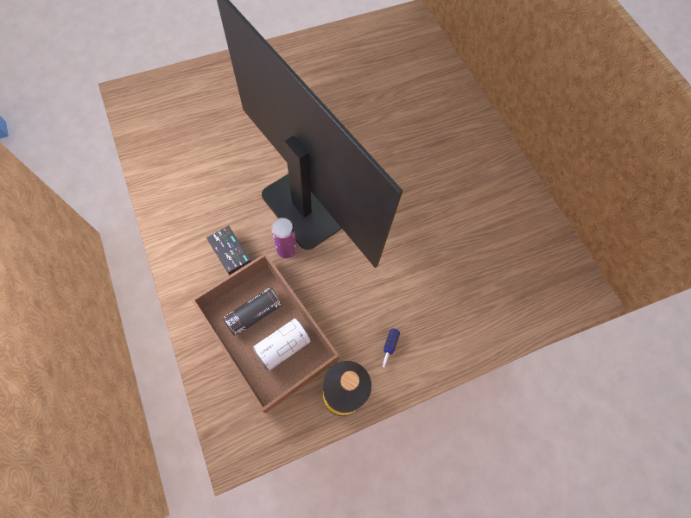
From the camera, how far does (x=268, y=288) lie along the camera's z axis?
106.2 cm

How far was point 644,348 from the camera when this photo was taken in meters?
1.92

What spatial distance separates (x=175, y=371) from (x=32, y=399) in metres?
0.75

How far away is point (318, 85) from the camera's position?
4.446 feet

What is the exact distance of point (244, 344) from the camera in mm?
1052

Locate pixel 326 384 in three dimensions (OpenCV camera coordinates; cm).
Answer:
(-3.5, 22.5, 79.7)

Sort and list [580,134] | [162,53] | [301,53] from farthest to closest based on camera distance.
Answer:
[162,53]
[301,53]
[580,134]

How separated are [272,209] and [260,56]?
0.42 metres

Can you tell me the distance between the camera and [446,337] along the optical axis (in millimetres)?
1086

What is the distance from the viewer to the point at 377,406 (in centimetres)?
101.9

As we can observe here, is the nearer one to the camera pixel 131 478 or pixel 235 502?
pixel 131 478

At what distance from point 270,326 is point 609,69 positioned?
94.0 centimetres

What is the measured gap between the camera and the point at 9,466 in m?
0.90

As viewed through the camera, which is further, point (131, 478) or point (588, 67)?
point (131, 478)

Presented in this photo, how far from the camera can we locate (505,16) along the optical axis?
1174 mm

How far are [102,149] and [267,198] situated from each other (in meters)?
1.41

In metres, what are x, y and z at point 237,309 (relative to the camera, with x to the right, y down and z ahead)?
(-0.251, 0.118, 1.036)
